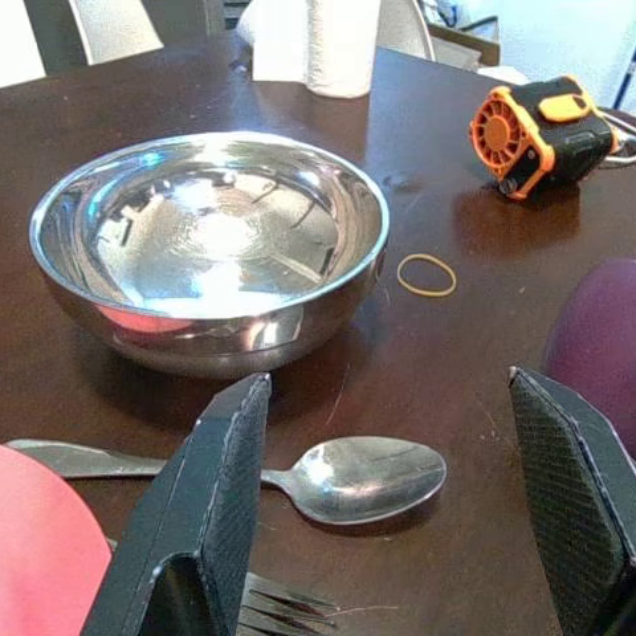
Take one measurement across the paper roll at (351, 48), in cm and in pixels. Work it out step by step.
Real size ~ 7.0 cm
Endpoints: (310, 48), (374, 49)
Size in the image = sqrt((374 - 310)**2 + (49 - 48)**2) = 64 px
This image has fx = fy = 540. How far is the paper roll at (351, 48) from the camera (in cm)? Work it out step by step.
Depth = focal length * real size / size in the image = 540 * 7.0 / 64 = 59.1 cm
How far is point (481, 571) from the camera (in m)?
0.215
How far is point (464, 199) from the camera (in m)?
0.451
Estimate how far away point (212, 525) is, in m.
0.069
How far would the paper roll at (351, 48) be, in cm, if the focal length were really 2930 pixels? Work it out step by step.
Depth = focal length * real size / size in the image = 2930 * 7.0 / 64 = 320.5 cm
